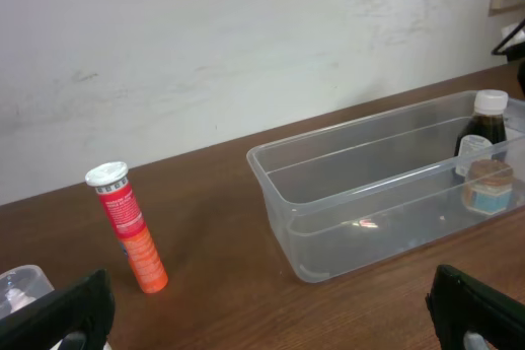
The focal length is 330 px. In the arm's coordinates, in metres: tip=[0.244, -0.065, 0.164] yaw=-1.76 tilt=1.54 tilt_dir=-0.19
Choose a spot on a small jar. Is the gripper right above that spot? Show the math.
Small jar: pixel (489, 181)
Where the gripper would land: below the image
Offset right in the image ≈ 0.204 m
Offset up in the image ≈ 0.215 m
Image right, in the arm's axes = (cos(yaw), sin(yaw)) = (cos(-1.76), sin(-1.76)) = (-0.188, -0.982)
Image up, in the arm's axes = (-sin(yaw), cos(yaw)) = (0.982, -0.188)
Move = offset right × image right + offset up × image up = 0.204 × (-0.188, -0.982) + 0.215 × (0.982, -0.188) = (0.173, -0.241) m
Target = tip + move = (0.244, -0.065) + (0.173, -0.241) = (0.417, -0.306) m
Distance to move = √(0.173² + (-0.241)²) = 0.297 m
Lined up (within 0.02 m)? 0.297 ≥ 0.02, so no
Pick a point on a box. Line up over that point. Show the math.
Box: pixel (356, 199)
Where the gripper would land: below the image
Offset right in the image ≈ 0.059 m
Offset up in the image ≈ 0.161 m
Image right, in the arm's axes = (cos(yaw), sin(yaw)) = (cos(-1.76), sin(-1.76)) = (-0.188, -0.982)
Image up, in the arm's axes = (-sin(yaw), cos(yaw)) = (0.982, -0.188)
Move = offset right × image right + offset up × image up = 0.059 × (-0.188, -0.982) + 0.161 × (0.982, -0.188) = (0.147, -0.088) m
Target = tip + move = (0.244, -0.065) + (0.147, -0.088) = (0.391, -0.153) m
Distance to move = √(0.147² + (-0.088)²) = 0.171 m
Lined up before moving (within 0.02 m)? 0.171 ≥ 0.02, so no
